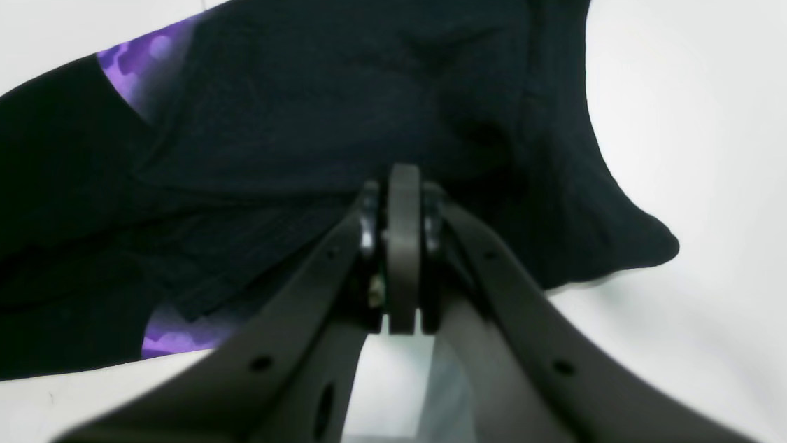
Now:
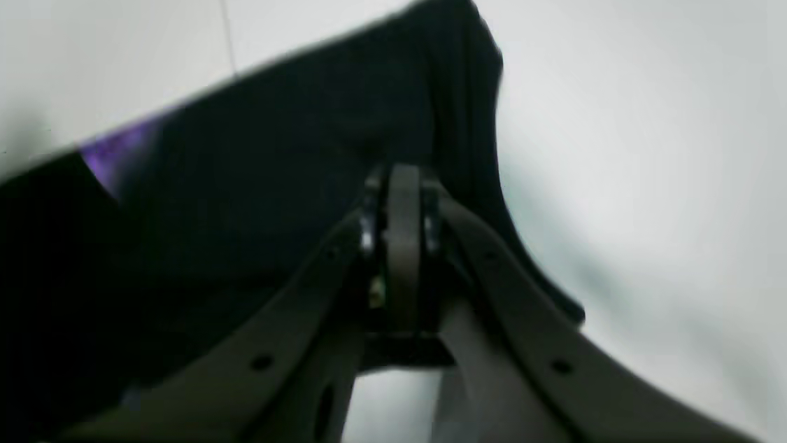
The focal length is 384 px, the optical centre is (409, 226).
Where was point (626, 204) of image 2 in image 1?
[632, 137]
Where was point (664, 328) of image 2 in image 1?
[670, 268]
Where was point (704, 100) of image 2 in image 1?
[719, 21]
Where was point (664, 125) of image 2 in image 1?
[675, 50]
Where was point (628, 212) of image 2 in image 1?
[634, 146]
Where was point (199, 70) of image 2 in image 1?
[169, 3]
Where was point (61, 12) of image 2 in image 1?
out of view
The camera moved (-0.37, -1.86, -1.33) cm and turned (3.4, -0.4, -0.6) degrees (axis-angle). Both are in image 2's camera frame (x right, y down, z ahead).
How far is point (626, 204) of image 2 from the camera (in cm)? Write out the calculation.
Same point in image 1: (632, 137)
Lens distortion: small
Corrected for the turn = (632, 137) rotated by (-3.4, 0.4, 0.6) degrees = (634, 163)
Parallax in y = 163 - 204 = -41 px
Pixels from centre = 163 - 226 = -63 px
Depth = (focal length * move down - pixels from centre * move ahead) / parallax = (384 * (-1.86) - (-63) * (-1.33)) / (-41) = (-714.24 - 83.79) / (-41) = -798.03 / (-41) = 19.5 cm
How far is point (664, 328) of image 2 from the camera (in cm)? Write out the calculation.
Same point in image 1: (670, 268)
Lens distortion: small
Corrected for the turn = (670, 268) rotated by (-3.4, 0.4, 0.6) degrees = (676, 294)
Parallax in y = 294 - 328 = -34 px
Pixels from centre = 294 - 226 = 68 px
Depth = (focal length * move down - pixels from centre * move ahead) / parallax = (384 * (-1.86) - 68 * (-1.33)) / (-34) = (-714.24 - (-90.44)) / (-34) = -623.8 / (-34) = 18.3 cm
